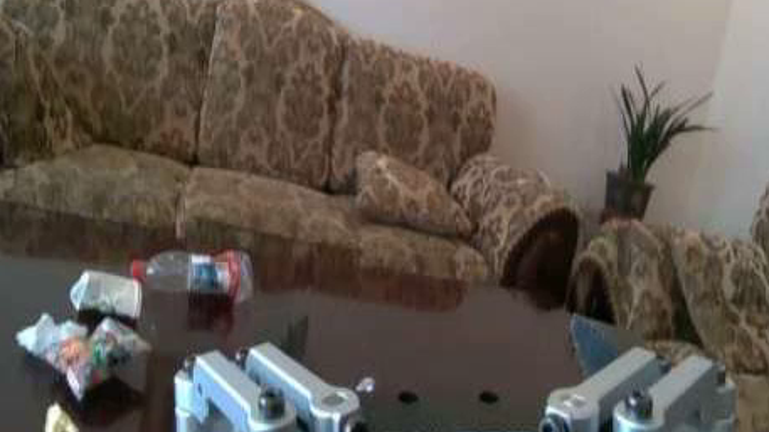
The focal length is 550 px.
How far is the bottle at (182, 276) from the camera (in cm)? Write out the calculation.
True size ≈ 21.9 cm
Edges: (132, 276), (251, 276)
Size in pixels = 251 - 132 = 119 px
Distance from the camera = focal length · true size / size in pixels = 550 · 21.9 / 119 = 101.2 cm
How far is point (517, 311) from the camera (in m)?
1.503
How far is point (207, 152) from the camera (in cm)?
226.0
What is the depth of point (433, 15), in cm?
290.1
